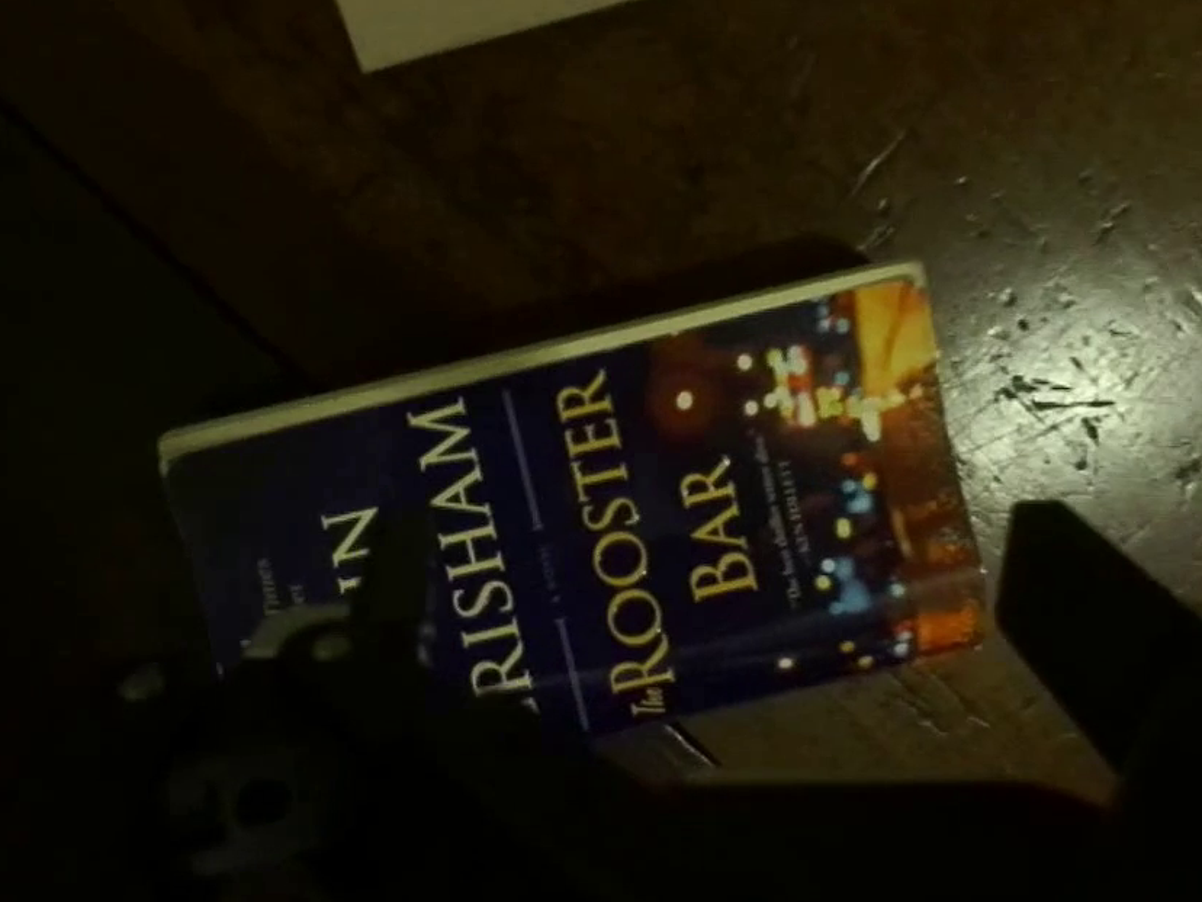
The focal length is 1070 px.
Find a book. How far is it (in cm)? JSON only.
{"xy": [590, 497], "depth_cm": 26.1}
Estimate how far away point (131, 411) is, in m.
0.283
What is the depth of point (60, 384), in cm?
28.1
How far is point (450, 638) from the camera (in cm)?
26.6
